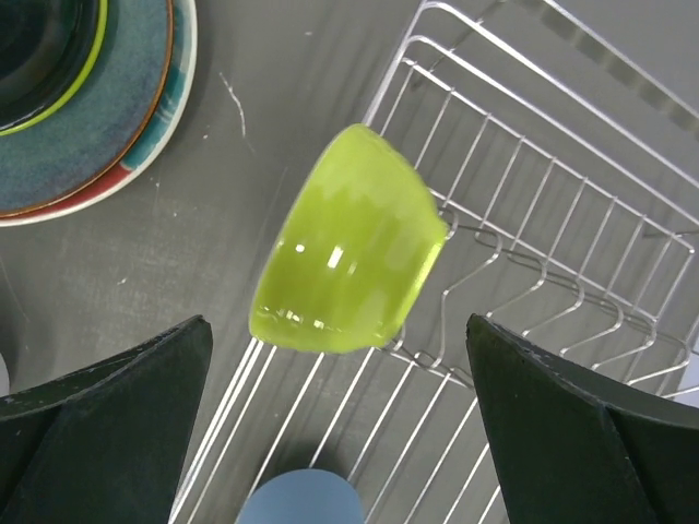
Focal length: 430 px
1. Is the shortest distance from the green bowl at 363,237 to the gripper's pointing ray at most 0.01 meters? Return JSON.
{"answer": false}
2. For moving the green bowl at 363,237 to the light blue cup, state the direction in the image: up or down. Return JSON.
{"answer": "down"}
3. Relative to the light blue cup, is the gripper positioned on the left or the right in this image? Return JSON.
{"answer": "right"}
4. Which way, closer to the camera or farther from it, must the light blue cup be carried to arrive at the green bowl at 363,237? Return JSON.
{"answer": "closer"}
